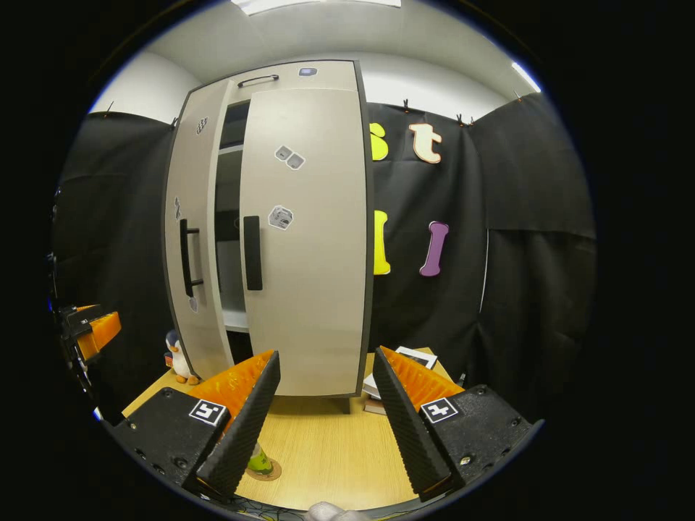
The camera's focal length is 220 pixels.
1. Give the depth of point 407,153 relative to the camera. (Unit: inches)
About 36.3 in
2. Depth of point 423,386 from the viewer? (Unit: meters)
About 0.091 m
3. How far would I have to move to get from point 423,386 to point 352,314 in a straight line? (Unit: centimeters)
About 33.9 cm
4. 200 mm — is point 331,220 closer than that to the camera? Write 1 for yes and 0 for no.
0
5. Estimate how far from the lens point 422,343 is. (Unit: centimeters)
About 108.4 cm
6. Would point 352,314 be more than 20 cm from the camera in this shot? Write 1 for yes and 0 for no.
1
